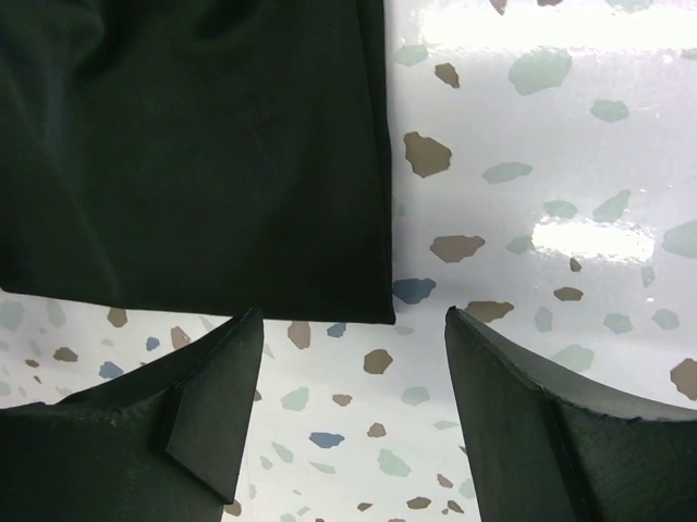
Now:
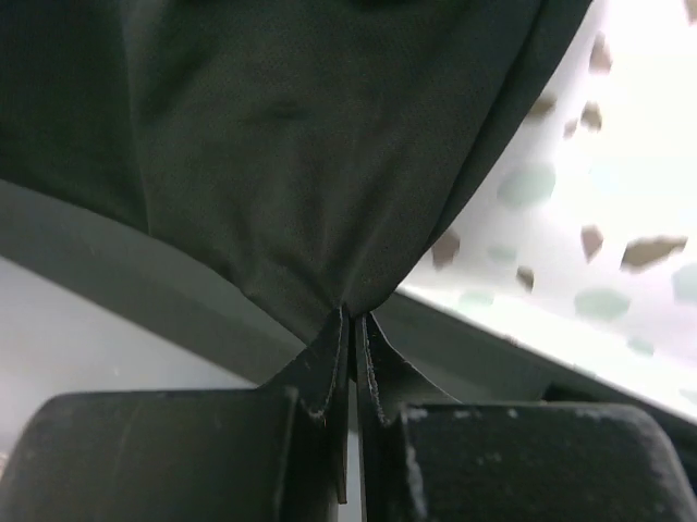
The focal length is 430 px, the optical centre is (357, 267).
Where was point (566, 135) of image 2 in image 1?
[444, 514]
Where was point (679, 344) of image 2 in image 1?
out of view
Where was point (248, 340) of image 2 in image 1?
out of view
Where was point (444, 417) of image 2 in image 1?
on the gripper
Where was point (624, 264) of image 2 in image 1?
out of view
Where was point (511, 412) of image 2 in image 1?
on the gripper
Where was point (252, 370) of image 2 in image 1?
out of view
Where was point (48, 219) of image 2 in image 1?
out of view
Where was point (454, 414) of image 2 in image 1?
on the gripper
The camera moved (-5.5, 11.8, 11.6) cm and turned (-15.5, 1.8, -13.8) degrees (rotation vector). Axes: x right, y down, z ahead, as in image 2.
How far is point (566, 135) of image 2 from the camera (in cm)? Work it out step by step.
In image 1: (444, 514)
Lens distortion: small
Without the rotation = (444, 514) rotated by (15.5, -1.8, 13.8) degrees = (380, 388)
Shift in y = 388 - 135 = 253 px
Pixels from centre = 388 - 267 = 121 px
Depth = (focal length * move down - pixels from centre * move ahead) / shift = (430 * 11.8 - 121 * 11.6) / 253 = (5074 - 1403.6) / 253 = 3670.4 / 253 = 14.5 cm
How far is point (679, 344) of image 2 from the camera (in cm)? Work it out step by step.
In image 1: out of view, so can't triangulate
Estimated depth ~ 16.6 cm
